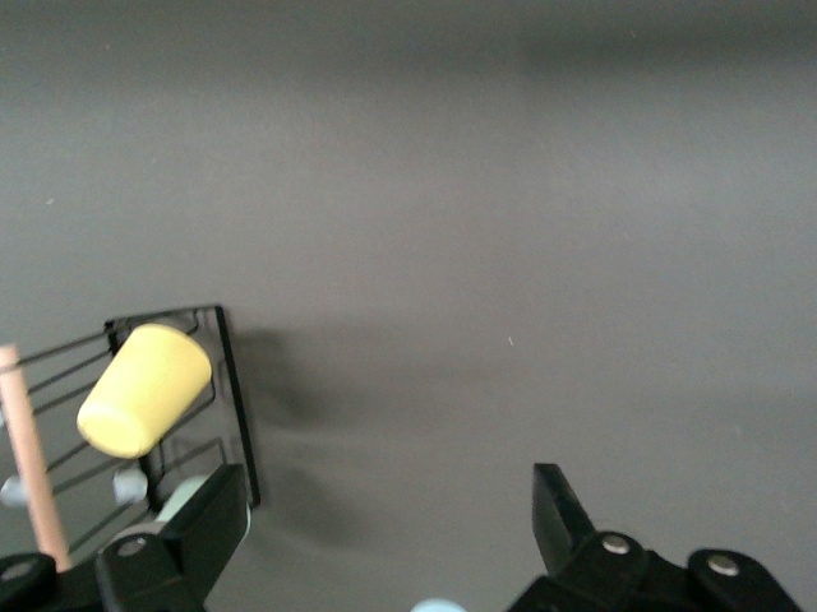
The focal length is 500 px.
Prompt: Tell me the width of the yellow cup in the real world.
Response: 6.6 cm.

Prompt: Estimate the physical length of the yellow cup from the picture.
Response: 10.9 cm.

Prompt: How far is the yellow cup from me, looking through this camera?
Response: 39.9 cm.

